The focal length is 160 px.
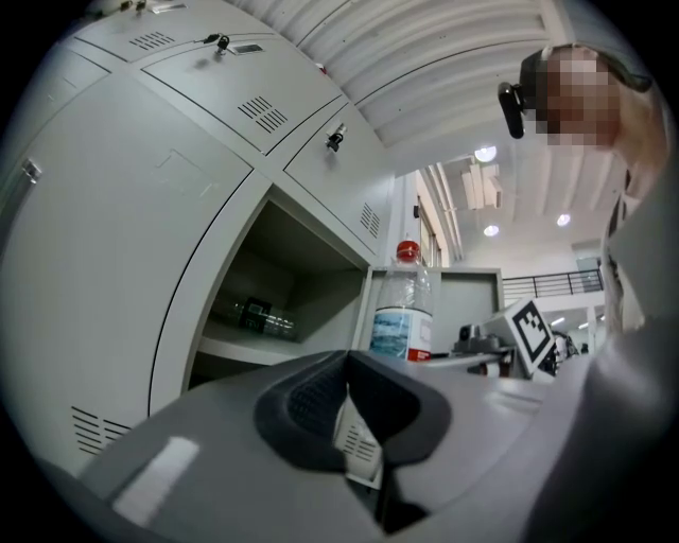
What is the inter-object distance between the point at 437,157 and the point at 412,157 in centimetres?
21.4

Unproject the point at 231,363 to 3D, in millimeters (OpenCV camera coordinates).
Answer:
(-364, 304, 428)

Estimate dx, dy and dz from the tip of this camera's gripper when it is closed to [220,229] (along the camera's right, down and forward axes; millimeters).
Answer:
(-133, -97, 30)

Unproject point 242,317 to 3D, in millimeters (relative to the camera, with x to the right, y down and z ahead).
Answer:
(-269, 125, 387)

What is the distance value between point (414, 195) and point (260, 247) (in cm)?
260.3

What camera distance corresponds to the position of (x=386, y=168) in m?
0.463

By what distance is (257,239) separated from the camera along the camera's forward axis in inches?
15.79

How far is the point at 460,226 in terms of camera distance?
15.119 ft

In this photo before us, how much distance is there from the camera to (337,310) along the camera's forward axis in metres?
0.416

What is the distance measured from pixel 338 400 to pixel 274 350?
0.642 feet

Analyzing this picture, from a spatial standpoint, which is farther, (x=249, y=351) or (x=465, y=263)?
(x=465, y=263)

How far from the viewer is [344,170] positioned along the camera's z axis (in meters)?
0.300

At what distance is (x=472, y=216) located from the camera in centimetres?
415.1

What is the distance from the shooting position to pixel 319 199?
0.808 ft

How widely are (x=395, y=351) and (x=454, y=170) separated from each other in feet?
16.156

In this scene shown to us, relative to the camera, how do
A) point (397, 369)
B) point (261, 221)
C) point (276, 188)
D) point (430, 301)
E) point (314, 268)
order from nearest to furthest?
point (397, 369)
point (430, 301)
point (276, 188)
point (261, 221)
point (314, 268)

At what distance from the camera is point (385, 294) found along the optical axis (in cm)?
17.0

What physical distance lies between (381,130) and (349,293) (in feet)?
5.177

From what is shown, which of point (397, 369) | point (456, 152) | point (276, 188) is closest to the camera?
point (397, 369)

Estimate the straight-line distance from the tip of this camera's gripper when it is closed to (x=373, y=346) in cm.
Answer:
5.0

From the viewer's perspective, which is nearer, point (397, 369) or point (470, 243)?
point (397, 369)

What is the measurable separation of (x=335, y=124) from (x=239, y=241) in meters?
0.345

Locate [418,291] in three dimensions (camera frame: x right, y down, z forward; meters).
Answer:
(0.080, 0.020, 0.156)

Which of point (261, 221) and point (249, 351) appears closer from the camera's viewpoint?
point (249, 351)

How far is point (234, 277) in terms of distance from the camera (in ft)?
1.532

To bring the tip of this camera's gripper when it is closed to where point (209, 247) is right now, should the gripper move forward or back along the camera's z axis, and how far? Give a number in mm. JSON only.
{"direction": "forward", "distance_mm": 22}

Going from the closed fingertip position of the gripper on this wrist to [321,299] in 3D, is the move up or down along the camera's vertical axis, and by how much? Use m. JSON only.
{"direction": "down", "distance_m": 0.030}
